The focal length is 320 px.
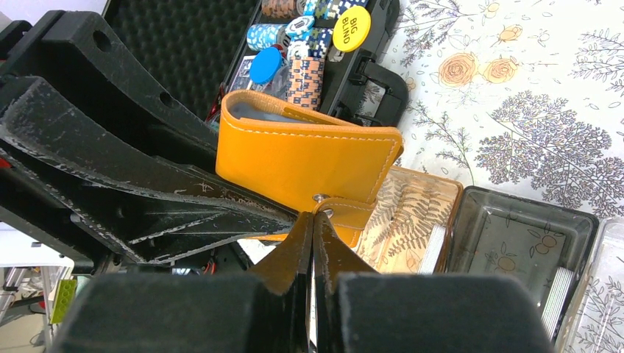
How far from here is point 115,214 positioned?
0.450 feet

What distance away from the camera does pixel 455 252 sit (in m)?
0.27

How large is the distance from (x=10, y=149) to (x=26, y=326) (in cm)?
307.6

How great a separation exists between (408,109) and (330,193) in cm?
25.0

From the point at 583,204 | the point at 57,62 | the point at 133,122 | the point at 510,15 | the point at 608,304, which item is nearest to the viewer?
the point at 57,62

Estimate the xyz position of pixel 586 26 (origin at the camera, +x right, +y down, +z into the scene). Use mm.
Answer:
(237, -134, 275)

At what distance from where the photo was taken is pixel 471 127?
31.2 centimetres

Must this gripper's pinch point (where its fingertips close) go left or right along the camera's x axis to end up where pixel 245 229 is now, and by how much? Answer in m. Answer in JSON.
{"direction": "left", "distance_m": 0.035}

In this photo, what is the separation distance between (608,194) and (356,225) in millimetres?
221

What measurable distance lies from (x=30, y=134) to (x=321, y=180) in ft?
0.32

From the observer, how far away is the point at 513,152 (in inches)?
11.23

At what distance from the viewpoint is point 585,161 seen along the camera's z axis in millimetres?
254

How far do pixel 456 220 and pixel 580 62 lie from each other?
181mm

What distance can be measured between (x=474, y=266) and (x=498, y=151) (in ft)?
0.35

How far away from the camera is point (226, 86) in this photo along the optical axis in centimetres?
47.3

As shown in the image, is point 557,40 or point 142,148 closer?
point 142,148

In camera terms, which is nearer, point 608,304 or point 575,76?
point 608,304

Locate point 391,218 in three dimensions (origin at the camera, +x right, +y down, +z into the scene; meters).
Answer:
(0.082, 0.040, 0.338)

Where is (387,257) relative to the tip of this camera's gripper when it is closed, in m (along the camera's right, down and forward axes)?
(0.076, 0.062, 0.182)

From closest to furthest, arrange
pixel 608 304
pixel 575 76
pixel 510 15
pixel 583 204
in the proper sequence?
pixel 608 304, pixel 583 204, pixel 575 76, pixel 510 15

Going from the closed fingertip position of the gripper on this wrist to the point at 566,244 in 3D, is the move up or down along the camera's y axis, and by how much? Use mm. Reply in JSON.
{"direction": "down", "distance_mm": 33}

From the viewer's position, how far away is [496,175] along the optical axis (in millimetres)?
290

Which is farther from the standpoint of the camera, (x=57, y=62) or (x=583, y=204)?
(x=583, y=204)

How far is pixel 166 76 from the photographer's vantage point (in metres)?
0.49

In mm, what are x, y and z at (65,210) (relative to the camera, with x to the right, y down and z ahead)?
(-105, 13, 133)

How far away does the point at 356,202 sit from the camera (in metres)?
0.14

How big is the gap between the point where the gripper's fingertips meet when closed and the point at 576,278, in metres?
0.18
